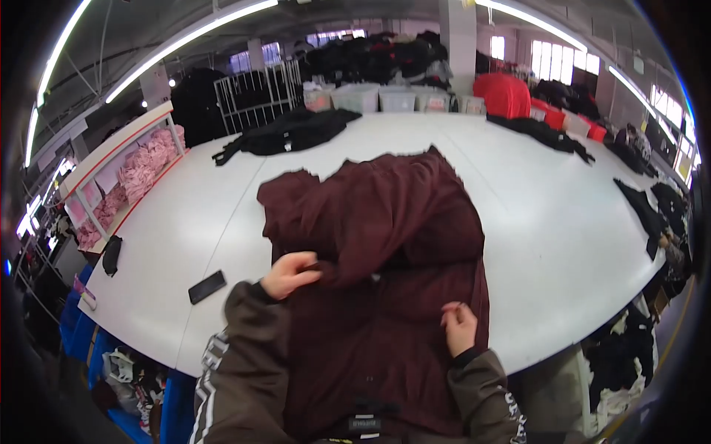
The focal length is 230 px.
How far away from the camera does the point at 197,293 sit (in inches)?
24.38

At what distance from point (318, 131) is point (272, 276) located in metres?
1.300

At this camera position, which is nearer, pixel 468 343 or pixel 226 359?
pixel 226 359

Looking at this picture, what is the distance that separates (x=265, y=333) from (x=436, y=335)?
1.090 feet

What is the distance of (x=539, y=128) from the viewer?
148.3 centimetres

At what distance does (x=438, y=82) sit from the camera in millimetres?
4336

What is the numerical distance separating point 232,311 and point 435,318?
41.0 cm

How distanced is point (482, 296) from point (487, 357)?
19.1 centimetres

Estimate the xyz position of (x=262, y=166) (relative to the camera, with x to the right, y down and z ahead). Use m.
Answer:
(-0.597, -0.347, 1.315)

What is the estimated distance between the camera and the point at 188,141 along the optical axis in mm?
5783

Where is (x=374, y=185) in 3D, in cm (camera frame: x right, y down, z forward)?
(3.2, -7.0, 43.5)

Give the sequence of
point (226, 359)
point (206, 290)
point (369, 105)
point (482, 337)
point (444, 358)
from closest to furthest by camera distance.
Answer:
point (226, 359) < point (444, 358) < point (482, 337) < point (206, 290) < point (369, 105)

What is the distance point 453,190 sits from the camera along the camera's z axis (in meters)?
0.589

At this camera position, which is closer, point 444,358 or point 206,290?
point 444,358

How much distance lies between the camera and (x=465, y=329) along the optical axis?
39.3cm

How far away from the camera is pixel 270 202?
30.61 inches

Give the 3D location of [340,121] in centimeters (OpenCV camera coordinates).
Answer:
(-13.0, -74.7, 159.1)

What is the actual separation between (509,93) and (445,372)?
5.337 metres

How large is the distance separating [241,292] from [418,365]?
0.344 m

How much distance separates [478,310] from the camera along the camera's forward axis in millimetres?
453

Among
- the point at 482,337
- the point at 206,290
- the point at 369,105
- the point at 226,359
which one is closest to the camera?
the point at 226,359

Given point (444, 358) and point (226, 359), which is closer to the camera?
point (226, 359)

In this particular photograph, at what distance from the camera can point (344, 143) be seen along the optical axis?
141.9cm
